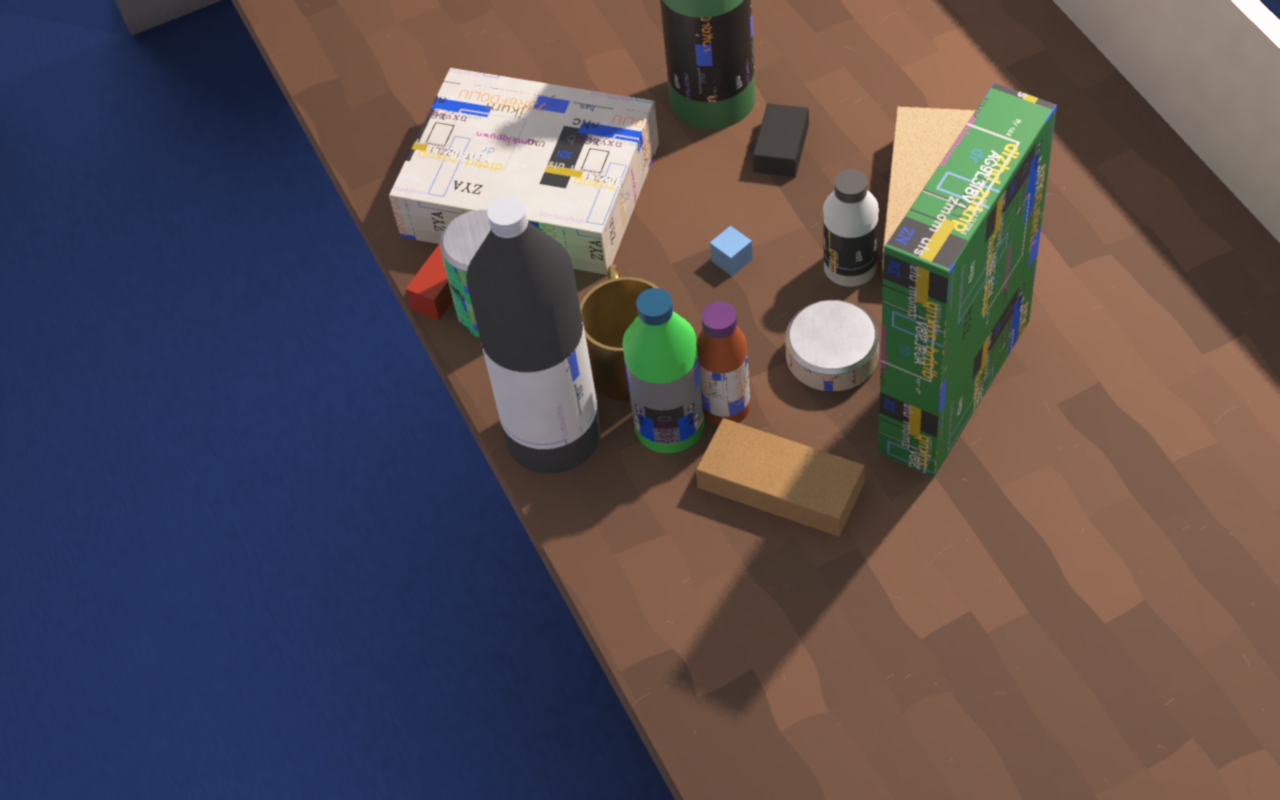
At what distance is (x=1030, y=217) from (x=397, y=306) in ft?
5.246

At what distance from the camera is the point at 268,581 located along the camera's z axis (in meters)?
2.831

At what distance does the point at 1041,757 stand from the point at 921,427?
29.6 cm

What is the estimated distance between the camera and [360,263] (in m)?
3.161

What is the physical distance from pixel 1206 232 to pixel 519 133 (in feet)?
2.186

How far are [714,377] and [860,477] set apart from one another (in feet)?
0.506

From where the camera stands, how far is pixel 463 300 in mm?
1828

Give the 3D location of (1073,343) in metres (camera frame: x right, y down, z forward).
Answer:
(0.398, -0.052, 1.813)

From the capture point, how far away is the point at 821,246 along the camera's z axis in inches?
74.94

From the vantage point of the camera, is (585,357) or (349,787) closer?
(585,357)

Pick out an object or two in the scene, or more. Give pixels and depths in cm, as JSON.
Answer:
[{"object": "box", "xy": [962, 277], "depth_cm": 155.0}, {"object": "bottle", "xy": [533, 342], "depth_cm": 161.9}]

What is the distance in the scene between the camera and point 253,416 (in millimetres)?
3003

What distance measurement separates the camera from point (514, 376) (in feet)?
5.446

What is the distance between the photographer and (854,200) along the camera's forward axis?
1.788 meters

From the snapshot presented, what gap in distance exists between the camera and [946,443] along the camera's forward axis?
1730 mm

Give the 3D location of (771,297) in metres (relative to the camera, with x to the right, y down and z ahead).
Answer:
(0.125, -0.097, 1.873)

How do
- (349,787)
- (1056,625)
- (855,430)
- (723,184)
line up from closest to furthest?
1. (1056,625)
2. (855,430)
3. (723,184)
4. (349,787)

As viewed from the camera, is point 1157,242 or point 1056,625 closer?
point 1056,625
